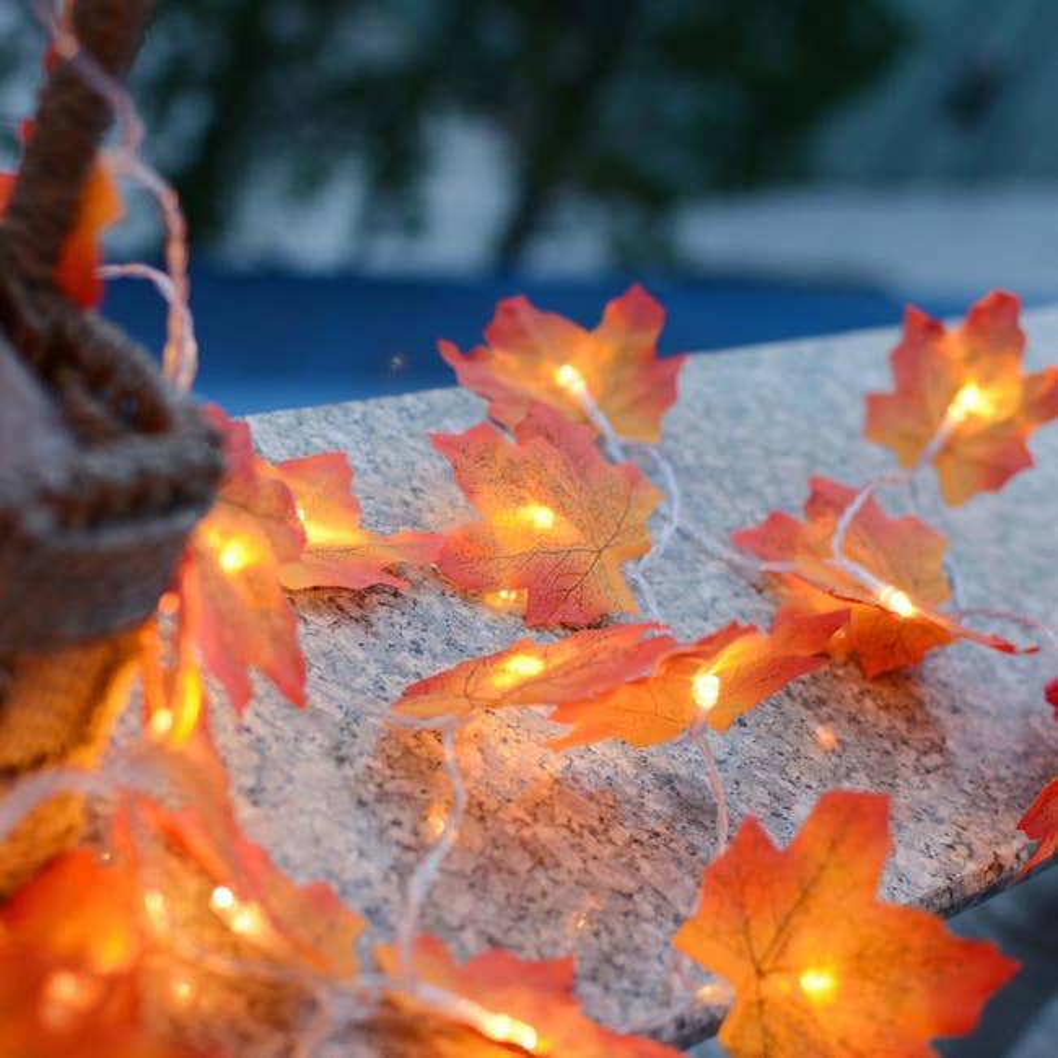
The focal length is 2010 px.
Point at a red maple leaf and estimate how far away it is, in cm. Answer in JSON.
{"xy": [830, 944], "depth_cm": 45.9}
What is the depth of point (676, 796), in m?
0.517
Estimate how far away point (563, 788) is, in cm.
50.5
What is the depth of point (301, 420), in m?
0.607
